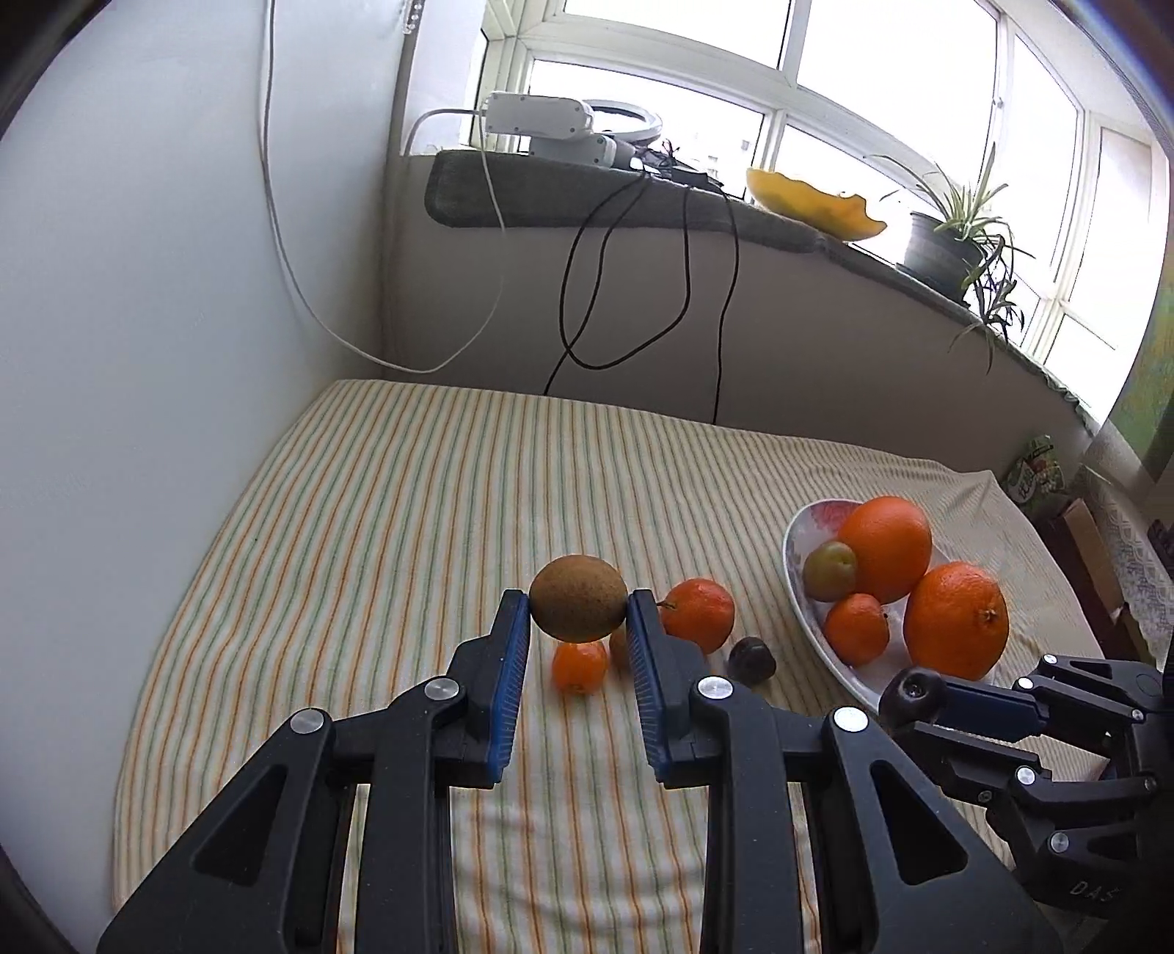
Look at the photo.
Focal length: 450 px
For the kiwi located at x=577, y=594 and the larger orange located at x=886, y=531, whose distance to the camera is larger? The larger orange
